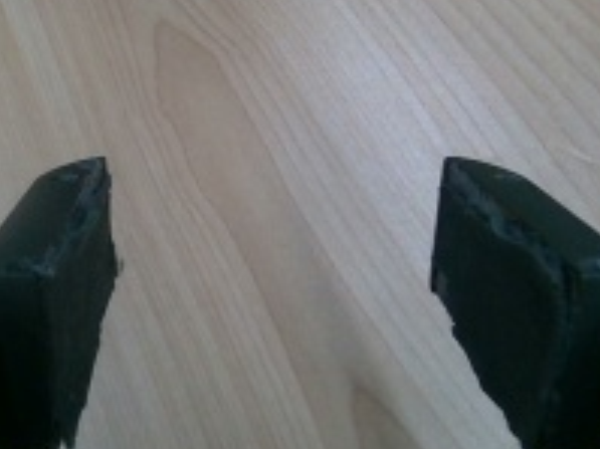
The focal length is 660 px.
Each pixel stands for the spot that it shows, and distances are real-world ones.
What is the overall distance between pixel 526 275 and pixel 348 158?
108mm

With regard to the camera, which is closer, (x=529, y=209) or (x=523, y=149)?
(x=529, y=209)

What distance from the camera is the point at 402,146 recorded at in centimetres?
18.5

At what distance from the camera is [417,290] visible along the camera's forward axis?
171mm

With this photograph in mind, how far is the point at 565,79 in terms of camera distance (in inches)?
7.37

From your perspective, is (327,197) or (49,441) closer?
(49,441)

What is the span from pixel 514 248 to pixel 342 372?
91mm

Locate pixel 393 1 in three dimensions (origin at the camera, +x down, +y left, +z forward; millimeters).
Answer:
(-69, -28, 202)

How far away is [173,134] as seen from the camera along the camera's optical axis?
19.3cm

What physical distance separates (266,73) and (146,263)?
6.8cm

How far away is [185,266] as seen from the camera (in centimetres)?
17.8

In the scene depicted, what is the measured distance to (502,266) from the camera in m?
0.09

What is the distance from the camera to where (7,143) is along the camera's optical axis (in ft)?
0.65

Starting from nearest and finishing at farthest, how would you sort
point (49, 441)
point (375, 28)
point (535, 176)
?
point (49, 441), point (535, 176), point (375, 28)

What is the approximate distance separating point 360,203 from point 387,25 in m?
0.06

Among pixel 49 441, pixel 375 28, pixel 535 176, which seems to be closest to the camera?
pixel 49 441

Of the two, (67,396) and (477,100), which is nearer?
(67,396)

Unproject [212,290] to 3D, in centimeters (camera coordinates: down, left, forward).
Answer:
(1.8, 2.4, 17.5)

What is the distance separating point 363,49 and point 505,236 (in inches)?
4.89

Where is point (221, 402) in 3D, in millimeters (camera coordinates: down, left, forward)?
(44, 20, 166)

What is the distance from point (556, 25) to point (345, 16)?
0.197 feet

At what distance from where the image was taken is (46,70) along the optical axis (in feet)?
0.67

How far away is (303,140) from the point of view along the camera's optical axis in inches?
7.41
